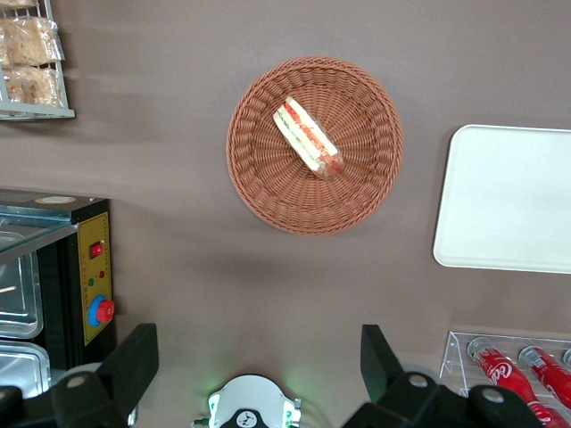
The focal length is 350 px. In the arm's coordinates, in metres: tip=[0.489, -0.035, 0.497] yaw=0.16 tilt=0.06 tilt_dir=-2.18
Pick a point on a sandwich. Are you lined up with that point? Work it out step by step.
Sandwich: pixel (309, 138)
Spot straight below the gripper: (290, 191)
Error right in the picture ~ 0.031 m
Error up in the picture ~ 0.094 m
Picture right, in the arm's axes = (cos(yaw), sin(yaw)) = (cos(0.16), sin(0.16)) = (0.987, 0.159)
Picture up, in the arm's axes = (-sin(yaw), cos(yaw)) = (-0.159, 0.987)
Move = error right * picture right + error up * picture up = 0.031 * (0.987, 0.159) + 0.094 * (-0.159, 0.987) = (0.016, 0.098) m
New position = tip + move = (0.489, -0.035) + (0.016, 0.098) = (0.505, 0.063) m
Distance to move = sqrt(0.016**2 + 0.098**2) = 0.099 m
Lined up (within 0.02 m)? 0.099 >= 0.02, so no
